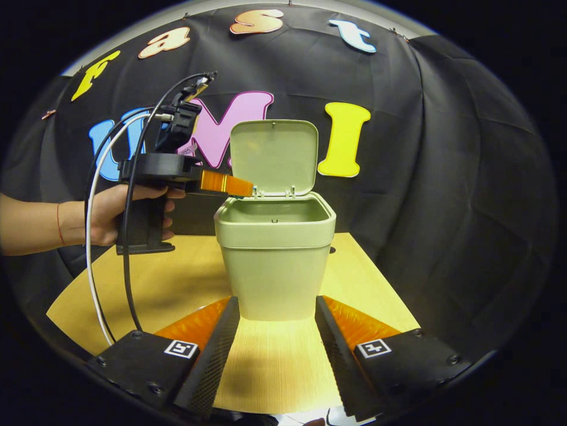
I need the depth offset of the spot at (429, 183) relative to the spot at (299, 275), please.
Approx. 23.5 centimeters
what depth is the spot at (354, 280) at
Approx. 51.4 centimeters
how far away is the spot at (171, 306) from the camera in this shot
Approx. 38.6 centimeters
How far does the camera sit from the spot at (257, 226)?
Approx. 26.7 centimeters
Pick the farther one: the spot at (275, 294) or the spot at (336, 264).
The spot at (336, 264)
